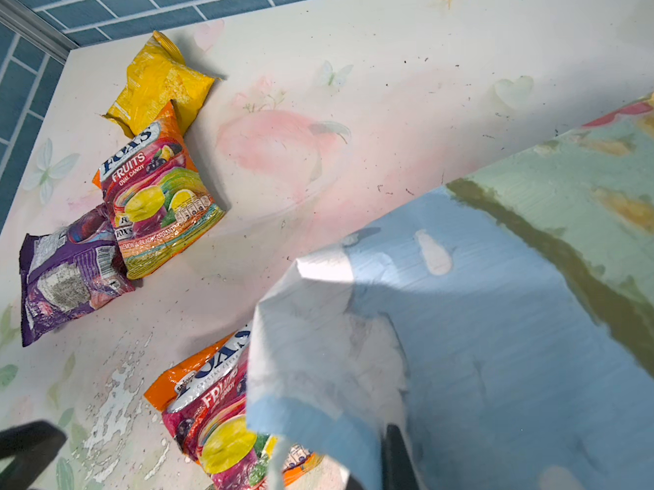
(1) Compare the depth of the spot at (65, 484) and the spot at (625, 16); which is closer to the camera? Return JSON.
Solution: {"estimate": "spot at (625, 16)"}
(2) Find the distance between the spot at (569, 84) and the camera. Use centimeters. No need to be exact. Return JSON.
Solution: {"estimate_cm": 27}
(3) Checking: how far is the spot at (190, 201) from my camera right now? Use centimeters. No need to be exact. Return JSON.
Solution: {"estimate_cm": 38}
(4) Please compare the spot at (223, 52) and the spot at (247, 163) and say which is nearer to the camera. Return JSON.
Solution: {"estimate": "spot at (247, 163)"}
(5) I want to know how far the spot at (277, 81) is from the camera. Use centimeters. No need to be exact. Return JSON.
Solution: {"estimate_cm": 42}
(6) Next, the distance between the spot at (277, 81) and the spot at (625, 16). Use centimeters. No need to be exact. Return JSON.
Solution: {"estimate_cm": 36}
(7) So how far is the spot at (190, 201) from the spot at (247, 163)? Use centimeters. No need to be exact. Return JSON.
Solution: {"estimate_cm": 8}
